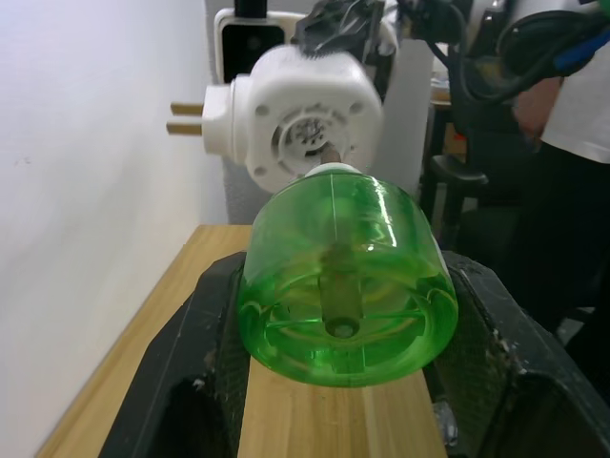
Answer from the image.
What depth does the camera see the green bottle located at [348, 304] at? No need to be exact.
about 7 centimetres

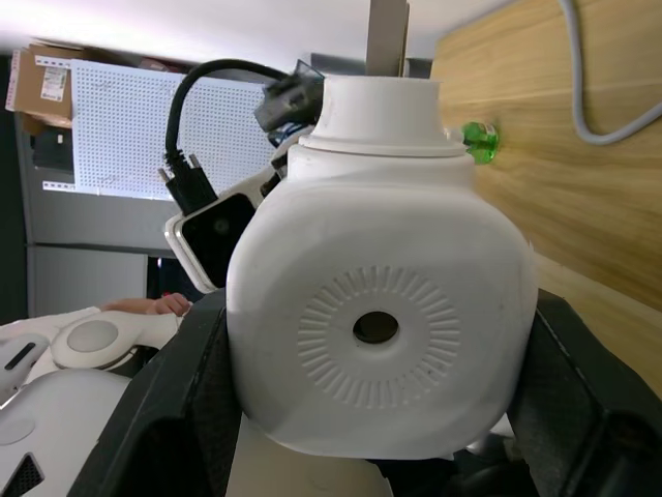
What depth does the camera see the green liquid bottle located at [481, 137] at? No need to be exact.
about 44 centimetres

